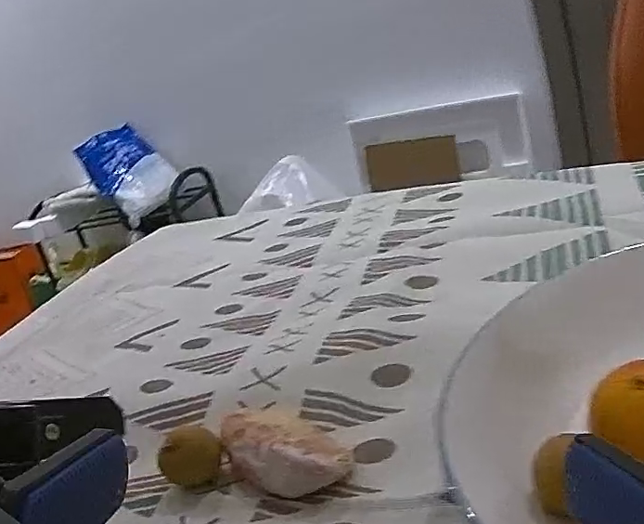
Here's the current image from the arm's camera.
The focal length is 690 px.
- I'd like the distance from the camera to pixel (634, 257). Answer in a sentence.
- Its depth is about 27.9 centimetres.
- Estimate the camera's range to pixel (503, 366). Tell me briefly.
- Roughly 25.0 centimetres.
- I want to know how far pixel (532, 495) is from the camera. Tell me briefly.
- 20.3 centimetres.
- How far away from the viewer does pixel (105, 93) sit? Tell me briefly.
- 207.4 centimetres or so.
